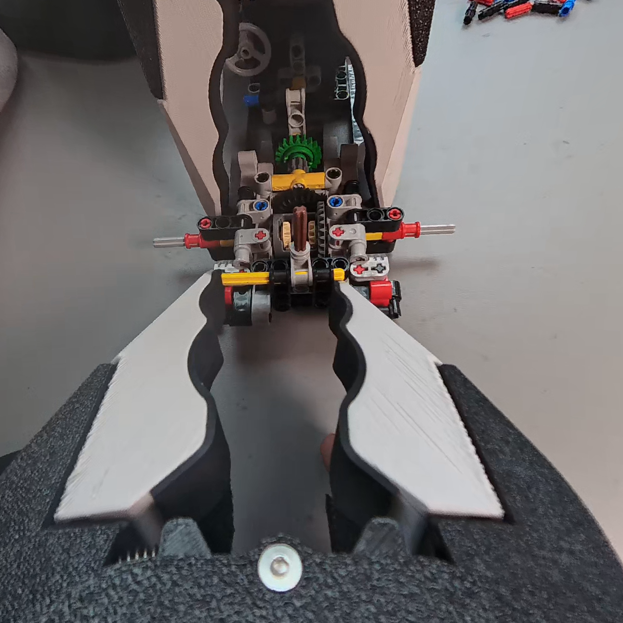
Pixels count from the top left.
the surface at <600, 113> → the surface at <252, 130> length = 183mm
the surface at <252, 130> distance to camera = 202mm
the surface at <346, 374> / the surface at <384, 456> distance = 38mm
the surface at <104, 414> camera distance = 76mm
